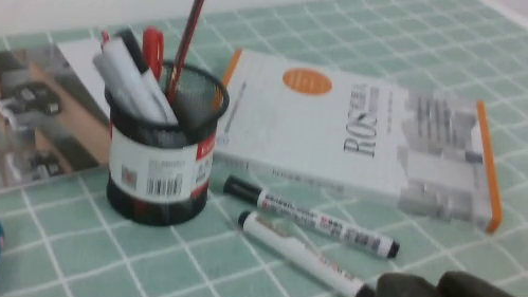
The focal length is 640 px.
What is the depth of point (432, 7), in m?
0.902
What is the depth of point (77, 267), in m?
0.467
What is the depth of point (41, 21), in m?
0.730
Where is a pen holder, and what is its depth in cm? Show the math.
Location: (160, 162)
Opposite edges: (111, 146), (214, 144)
Size in pixels = √((214 - 111)² + (146 - 144)²) = 103 px
True size ≈ 7.7 cm
Depth = focal length · true size / size in pixels = 640 · 7.7 / 103 = 47.8 cm
